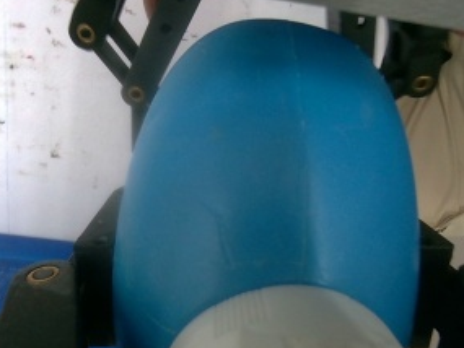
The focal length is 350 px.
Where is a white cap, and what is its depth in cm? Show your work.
Pixel: (290, 330)
Edge pixels: (181, 332), (389, 332)
Size in pixels = 389 − 181 = 208 px
Physical size ≈ 3.2 cm
Distance = focal length × physical size / size in pixels = 350 × 3.2 / 208 = 5.4 cm
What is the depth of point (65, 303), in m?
0.06
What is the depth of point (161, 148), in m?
0.07
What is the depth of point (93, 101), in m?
0.29
